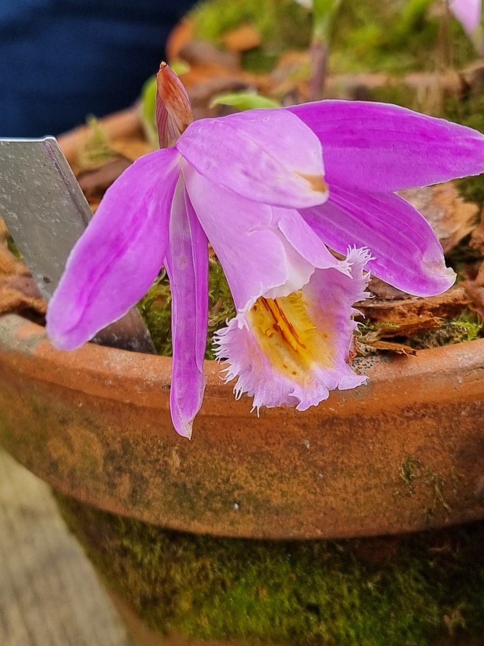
The distance separating the pointed bud sheath located at (171,106) and the pink petal located at (186,310) is roughly 4.0 cm.
Between the point at (174,88) and the point at (348,173), the distance is 3.8 cm.
The point at (415,373) and the point at (314,312) are 2.4 cm apart.
The distance between the lens and the pink petal located at (186,310) is 17.7 cm.
Looking through the camera, the point at (174,88) is about 17.8 cm away.
From the lens, the point at (348,173) is about 17.5 cm away.
The photo places the point at (415,373) at a depth of 18.1 cm.
The range from the camera to the pointed bud sheath located at (171,106) is 17.7 cm.
